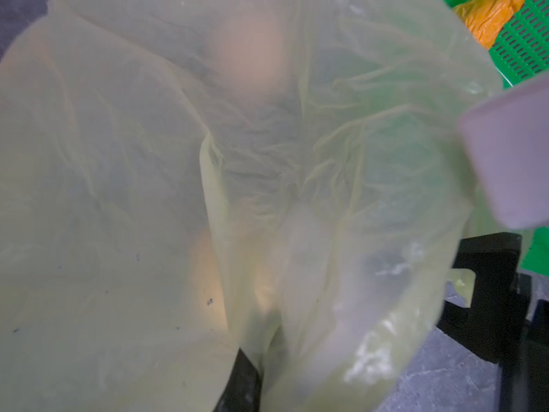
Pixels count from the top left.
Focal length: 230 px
Query: What's the camera's distance to the spot at (457, 368)? No need to be exact.
Result: The spot at (457, 368) sits 0.30 metres from the camera.
Query: What is the distance between the camera and the spot at (413, 392)? No need to be exact.
Result: The distance from the camera to the spot at (413, 392) is 0.28 metres.
Query: Please tell me the depth of the spot at (513, 62) as seen from the camera. No need to be exact.
Result: From the lens, the spot at (513, 62) is about 0.33 metres away.
Query: Where along the depth axis is the spot at (419, 372), counting from the camera? No need to be exact.
Result: From the look of it, the spot at (419, 372) is 0.29 metres from the camera.
Query: Which is the more distant of the spot at (400, 397) and the spot at (250, 305)?
Result: Between the spot at (400, 397) and the spot at (250, 305), the object deeper in the scene is the spot at (400, 397).
